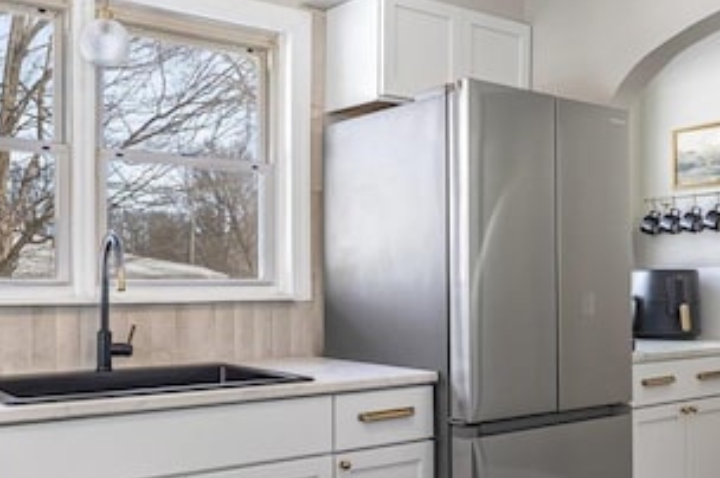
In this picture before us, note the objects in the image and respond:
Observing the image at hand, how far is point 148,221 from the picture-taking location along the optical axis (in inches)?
110

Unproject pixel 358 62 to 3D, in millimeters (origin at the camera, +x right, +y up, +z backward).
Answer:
(-14, 638, -3095)

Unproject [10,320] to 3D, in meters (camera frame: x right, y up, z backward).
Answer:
(-1.06, -0.25, -2.41)

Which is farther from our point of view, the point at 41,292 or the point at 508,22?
the point at 508,22

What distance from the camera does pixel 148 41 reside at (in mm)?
2843

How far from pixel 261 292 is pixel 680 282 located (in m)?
2.18

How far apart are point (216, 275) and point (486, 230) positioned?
981mm

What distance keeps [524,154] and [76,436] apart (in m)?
1.65

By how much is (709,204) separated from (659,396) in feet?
4.22

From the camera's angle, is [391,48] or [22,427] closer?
[22,427]

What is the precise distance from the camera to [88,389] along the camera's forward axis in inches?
96.0

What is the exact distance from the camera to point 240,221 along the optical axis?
305 centimetres

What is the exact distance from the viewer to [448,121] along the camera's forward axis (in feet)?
8.78

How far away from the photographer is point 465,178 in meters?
2.62

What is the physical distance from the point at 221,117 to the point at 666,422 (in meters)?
2.11

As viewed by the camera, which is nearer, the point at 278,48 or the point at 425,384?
the point at 425,384

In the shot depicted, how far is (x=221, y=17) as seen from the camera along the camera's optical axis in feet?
9.63

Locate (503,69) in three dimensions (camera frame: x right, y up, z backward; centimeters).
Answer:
(57, 68, -351)

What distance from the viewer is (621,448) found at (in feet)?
9.81

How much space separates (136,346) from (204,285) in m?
0.34

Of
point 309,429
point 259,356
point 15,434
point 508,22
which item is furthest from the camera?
point 508,22

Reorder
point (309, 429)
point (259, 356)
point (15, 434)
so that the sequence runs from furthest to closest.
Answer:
point (259, 356) → point (309, 429) → point (15, 434)

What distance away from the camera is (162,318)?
2728 mm
